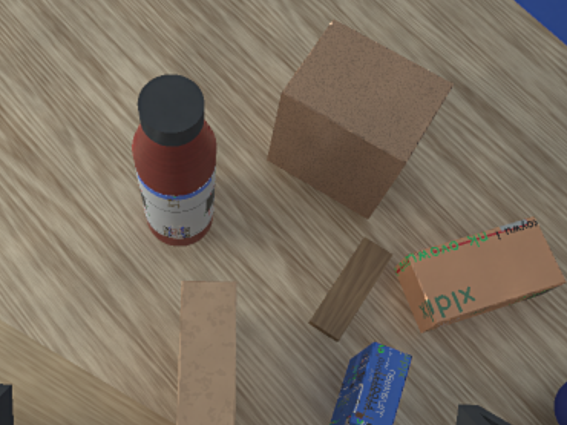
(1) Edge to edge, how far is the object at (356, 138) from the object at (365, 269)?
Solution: 1.5cm.
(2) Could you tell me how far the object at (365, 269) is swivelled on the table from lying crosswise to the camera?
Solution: 58 degrees.
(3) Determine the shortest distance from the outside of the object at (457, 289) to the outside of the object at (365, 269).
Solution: 0.5cm.
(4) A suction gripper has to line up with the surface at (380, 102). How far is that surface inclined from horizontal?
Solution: 0 degrees.
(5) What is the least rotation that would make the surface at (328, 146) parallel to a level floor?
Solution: 90 degrees.
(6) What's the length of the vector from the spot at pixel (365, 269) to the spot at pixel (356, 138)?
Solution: 9.1cm.
